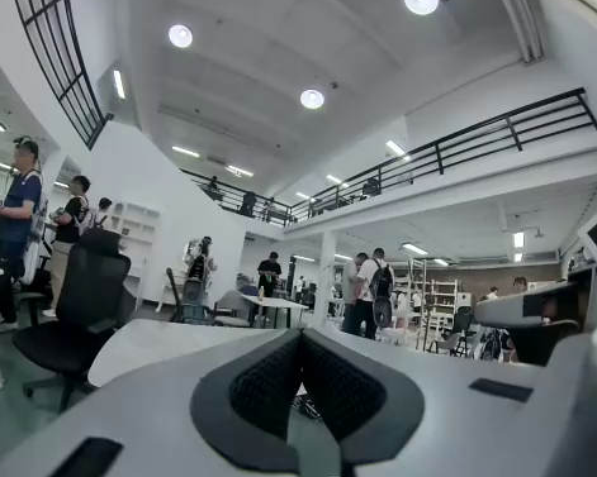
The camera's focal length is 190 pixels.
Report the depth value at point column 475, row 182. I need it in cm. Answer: 185 cm
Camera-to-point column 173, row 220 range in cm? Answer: 341 cm
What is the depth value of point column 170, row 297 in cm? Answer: 319 cm
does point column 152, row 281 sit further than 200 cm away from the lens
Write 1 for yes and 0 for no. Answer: 1
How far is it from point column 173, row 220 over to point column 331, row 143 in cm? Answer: 465 cm
